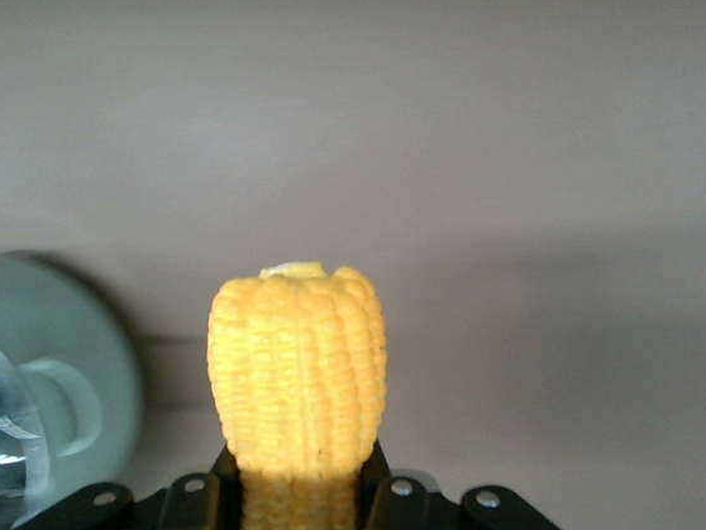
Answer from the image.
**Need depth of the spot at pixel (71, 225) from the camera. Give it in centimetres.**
approximately 44 centimetres

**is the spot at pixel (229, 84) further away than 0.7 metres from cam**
no

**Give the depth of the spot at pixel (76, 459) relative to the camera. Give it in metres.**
approximately 0.36 metres

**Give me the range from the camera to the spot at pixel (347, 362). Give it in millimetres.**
approximately 120 millimetres

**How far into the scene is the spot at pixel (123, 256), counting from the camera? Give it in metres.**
approximately 0.43 metres

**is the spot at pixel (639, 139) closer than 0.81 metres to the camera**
yes

